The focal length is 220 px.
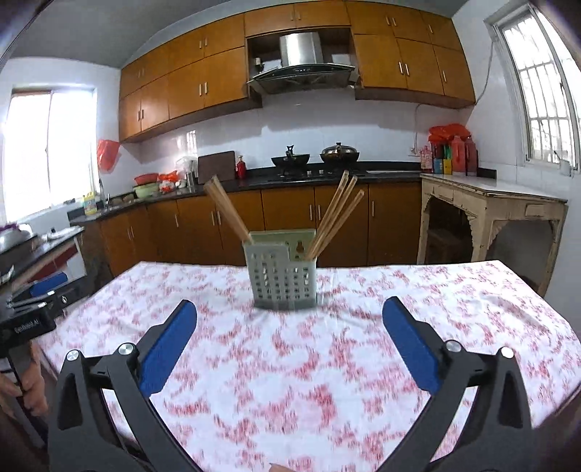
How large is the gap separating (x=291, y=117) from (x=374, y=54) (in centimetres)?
97.3

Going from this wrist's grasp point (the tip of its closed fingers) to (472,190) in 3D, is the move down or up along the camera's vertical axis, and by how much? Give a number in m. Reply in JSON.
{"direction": "up", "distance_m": 0.229}

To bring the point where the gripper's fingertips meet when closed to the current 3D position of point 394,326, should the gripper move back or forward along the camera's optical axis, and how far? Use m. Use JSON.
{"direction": "back", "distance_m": 0.034}

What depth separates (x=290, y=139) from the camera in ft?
6.391

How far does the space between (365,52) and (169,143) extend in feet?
7.232

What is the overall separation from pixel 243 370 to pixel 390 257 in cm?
156.1

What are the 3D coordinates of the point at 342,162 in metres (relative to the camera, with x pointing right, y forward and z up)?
(0.403, 1.634, 0.564)

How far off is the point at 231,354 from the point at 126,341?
9.06 inches

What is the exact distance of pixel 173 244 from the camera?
1849 millimetres

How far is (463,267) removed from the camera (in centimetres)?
48.5

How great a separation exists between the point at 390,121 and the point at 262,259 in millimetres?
2002

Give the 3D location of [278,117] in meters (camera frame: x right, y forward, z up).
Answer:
(-0.109, 1.899, 1.110)

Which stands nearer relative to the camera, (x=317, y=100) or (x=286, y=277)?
(x=286, y=277)

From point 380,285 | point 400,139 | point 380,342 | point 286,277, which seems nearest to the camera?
point 380,342

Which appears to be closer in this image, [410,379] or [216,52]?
[410,379]

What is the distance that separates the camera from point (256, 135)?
1980mm

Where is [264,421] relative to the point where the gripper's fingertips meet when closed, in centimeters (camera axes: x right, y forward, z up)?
(-3.3, 7.3, -19.0)

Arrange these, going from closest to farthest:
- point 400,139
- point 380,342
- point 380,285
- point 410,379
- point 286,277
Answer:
1. point 410,379
2. point 380,342
3. point 286,277
4. point 380,285
5. point 400,139

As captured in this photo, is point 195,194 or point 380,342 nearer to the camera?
point 380,342

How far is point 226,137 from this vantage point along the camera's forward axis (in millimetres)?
2030

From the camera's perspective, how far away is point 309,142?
1930mm

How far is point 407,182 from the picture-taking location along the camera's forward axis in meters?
1.388

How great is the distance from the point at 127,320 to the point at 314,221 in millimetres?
1357

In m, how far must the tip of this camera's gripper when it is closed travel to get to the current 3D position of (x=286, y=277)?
0.278

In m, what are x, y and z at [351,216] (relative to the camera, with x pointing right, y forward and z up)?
(0.430, 1.539, 0.138)

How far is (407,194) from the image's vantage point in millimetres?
1416

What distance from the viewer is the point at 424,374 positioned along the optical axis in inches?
2.44
